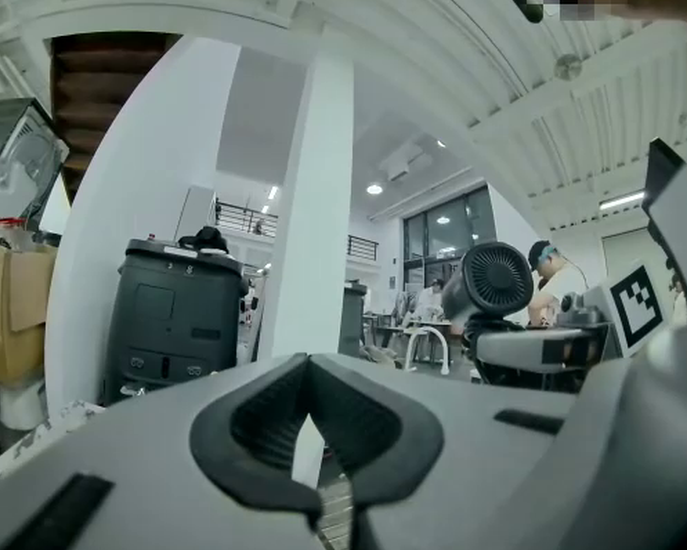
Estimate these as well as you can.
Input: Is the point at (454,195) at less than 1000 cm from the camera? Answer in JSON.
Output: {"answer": true}
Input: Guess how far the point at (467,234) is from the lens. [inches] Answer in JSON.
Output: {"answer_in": 214.6}
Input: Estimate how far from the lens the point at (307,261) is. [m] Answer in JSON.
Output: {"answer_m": 0.602}
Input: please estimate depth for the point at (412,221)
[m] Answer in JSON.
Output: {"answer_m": 6.940}
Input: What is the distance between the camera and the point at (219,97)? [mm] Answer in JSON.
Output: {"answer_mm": 1551}
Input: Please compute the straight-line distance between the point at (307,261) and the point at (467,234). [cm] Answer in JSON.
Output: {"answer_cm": 612.5}
